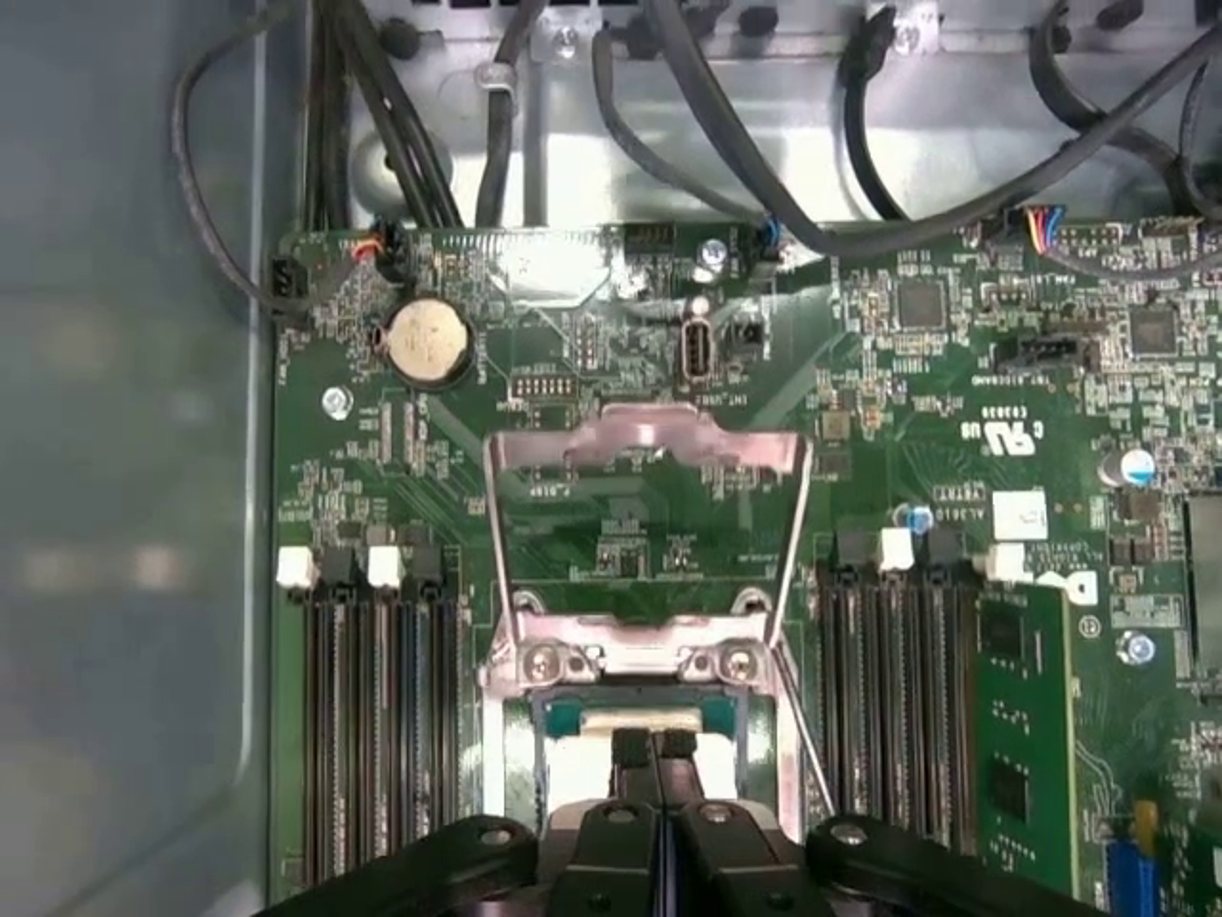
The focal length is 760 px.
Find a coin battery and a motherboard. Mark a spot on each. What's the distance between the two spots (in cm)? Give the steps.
Coin battery: pixel (422, 339), depth ≈ 18.4 cm
Motherboard: pixel (917, 442), depth ≈ 18.6 cm
Offset across the image ≈ 12.4 cm
Depth offset = 18.6 - 18.4 = 0.2 cm
Total distance = sqrt(offset across the image^2 + depth offset^2) = sqrt(12.4^2 + 0.2^2) = 12.4 cm
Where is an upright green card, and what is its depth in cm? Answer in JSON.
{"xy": [1024, 725], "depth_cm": 15.8}
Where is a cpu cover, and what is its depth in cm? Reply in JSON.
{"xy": [644, 432], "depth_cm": 18.4}
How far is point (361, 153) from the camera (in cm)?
20.9
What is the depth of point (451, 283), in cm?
19.1
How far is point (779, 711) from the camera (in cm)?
18.0
